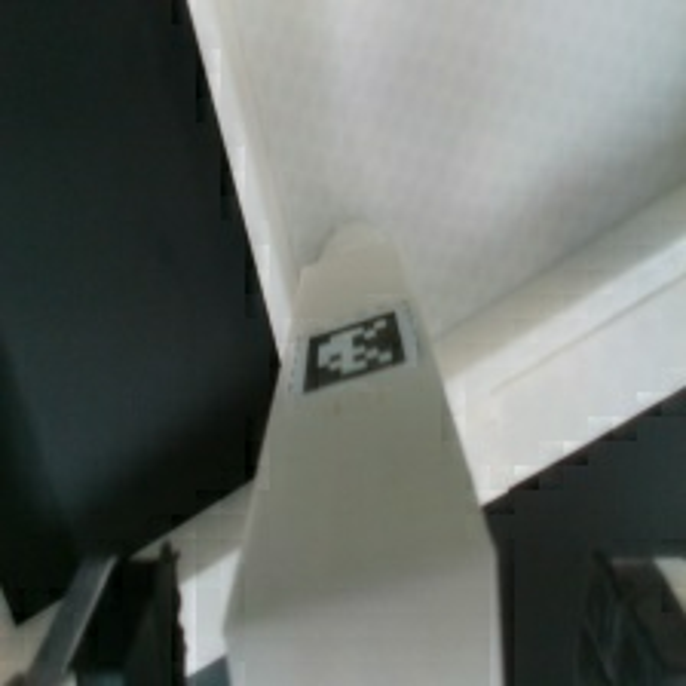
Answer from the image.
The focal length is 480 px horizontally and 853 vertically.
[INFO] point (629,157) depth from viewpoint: 0.174 metres
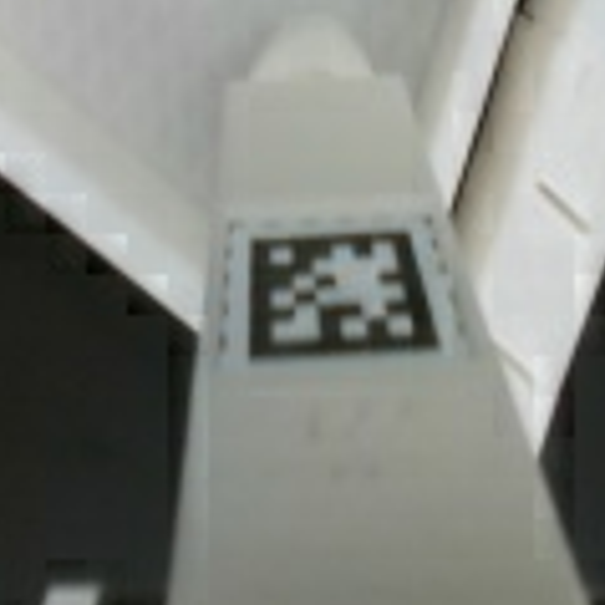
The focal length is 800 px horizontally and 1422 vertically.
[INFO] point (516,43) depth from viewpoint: 0.165 metres
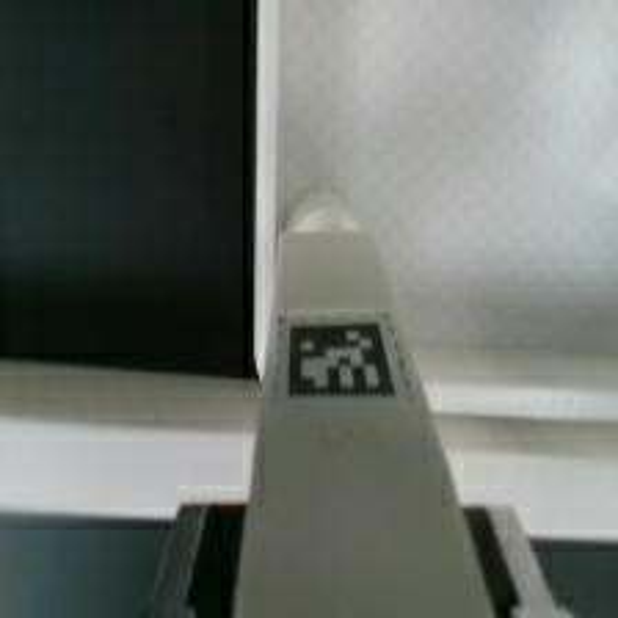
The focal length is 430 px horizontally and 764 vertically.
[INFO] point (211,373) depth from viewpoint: 0.190 metres
